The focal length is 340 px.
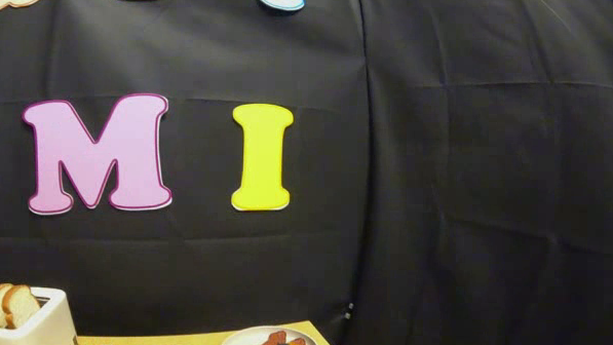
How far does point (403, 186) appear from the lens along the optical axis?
0.993 metres

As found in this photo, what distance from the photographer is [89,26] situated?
0.641 meters

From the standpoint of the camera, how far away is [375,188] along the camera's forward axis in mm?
1057

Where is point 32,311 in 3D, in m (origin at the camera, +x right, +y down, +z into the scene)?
(-0.466, 0.283, 0.387)

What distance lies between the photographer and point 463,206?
0.841m

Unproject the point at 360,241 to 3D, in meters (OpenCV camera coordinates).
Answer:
(0.185, 0.244, 1.050)

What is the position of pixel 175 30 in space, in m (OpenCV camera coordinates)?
(-0.316, -0.444, 0.768)

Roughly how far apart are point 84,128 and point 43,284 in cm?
46.3

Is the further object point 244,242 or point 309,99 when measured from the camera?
point 309,99

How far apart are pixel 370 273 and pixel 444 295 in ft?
0.899

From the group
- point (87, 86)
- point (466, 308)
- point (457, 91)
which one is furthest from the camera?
point (457, 91)

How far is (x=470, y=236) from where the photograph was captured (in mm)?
811

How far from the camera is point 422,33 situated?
975 millimetres

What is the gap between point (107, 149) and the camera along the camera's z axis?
0.669 metres

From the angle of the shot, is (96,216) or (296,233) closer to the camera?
(96,216)

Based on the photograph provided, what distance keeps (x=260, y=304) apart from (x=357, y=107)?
2.429 ft

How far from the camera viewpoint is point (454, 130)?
2.915ft

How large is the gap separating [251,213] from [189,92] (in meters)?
0.387

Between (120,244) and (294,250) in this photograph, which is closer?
(120,244)

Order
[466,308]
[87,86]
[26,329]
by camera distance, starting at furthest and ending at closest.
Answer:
[466,308], [87,86], [26,329]

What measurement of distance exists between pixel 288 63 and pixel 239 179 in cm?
41.5

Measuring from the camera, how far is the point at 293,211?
91.8cm

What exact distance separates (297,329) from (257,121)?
1.965ft
